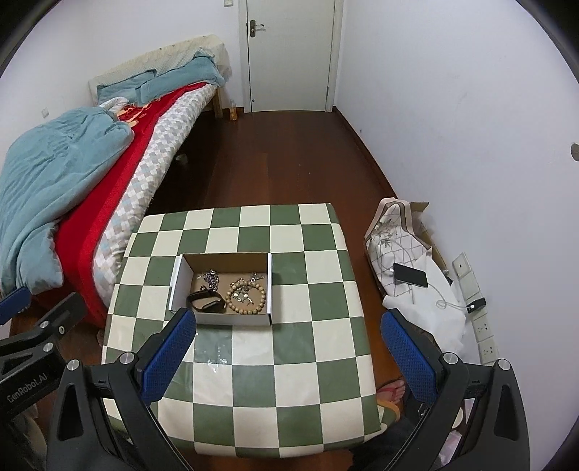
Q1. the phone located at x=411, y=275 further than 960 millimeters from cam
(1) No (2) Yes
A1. 1

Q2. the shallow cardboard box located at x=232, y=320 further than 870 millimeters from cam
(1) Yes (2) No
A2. 2

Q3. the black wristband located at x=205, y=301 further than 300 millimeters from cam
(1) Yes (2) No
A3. 1

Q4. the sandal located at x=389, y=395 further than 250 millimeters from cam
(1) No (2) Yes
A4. 2

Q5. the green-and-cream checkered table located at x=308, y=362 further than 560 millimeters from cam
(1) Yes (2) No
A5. 2

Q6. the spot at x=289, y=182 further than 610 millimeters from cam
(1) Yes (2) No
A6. 1

